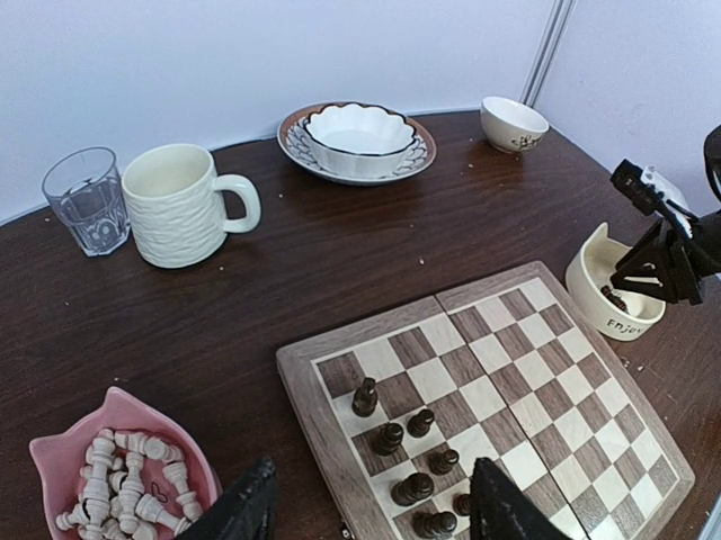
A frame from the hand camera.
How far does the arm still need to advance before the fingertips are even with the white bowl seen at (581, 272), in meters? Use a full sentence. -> To be level with the white bowl seen at (581, 272), the gripper must still advance 0.275 meters.
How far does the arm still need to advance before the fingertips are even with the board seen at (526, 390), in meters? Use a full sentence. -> To be level with the board seen at (526, 390), the gripper must still advance 0.156 meters.
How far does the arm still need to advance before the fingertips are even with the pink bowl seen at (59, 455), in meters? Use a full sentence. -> To be level with the pink bowl seen at (59, 455), the gripper must still advance 0.047 meters.
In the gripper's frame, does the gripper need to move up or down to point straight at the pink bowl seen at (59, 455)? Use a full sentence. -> For pointing at the pink bowl seen at (59, 455), the required vertical shift in the gripper's own frame is down.
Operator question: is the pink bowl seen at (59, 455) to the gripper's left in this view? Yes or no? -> yes
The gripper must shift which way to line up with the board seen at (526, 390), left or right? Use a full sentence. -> Relative to my fingers, the board seen at (526, 390) is on my right.
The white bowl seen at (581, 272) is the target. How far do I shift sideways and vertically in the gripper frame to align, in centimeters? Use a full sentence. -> In gripper coordinates, pointing the fingers straight at the white bowl seen at (581, 272) calls for a shift of 22.3 centimeters to the right and 5.6 centimeters down.
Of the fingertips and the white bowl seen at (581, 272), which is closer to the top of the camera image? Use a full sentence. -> The white bowl seen at (581, 272) is closer to the top edge than the fingertips.
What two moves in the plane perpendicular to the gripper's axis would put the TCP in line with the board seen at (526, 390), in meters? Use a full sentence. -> To center the board seen at (526, 390) on the tool axis, the gripper moves 0.122 meters to the right and 0.109 meters down.
